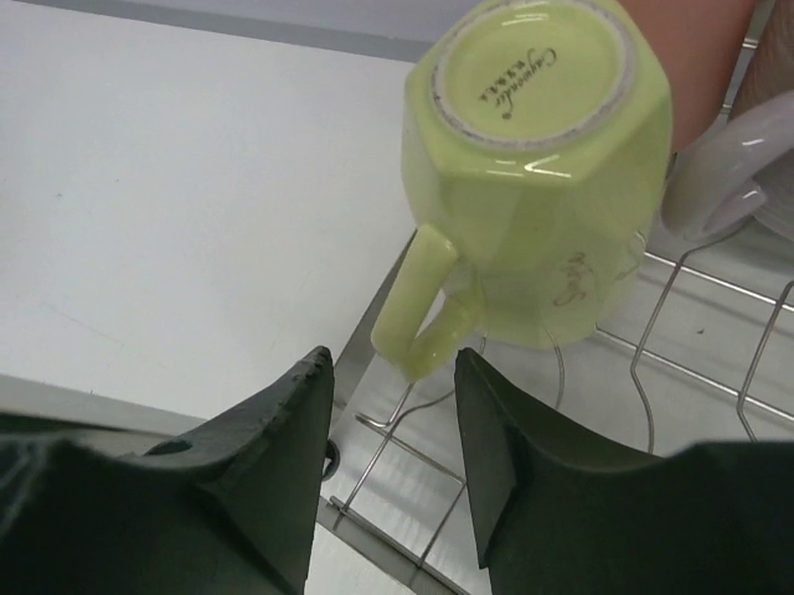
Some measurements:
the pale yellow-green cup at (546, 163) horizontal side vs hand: right
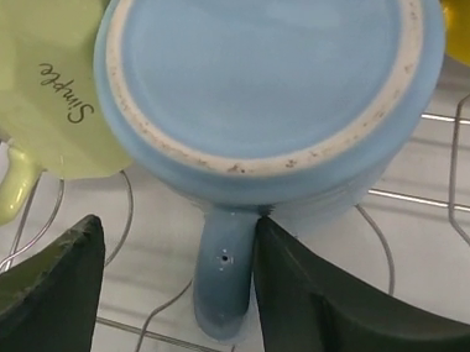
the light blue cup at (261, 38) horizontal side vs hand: right
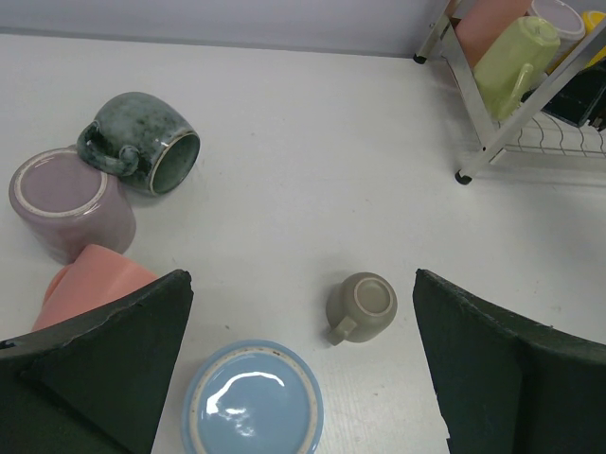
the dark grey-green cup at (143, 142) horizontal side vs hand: left
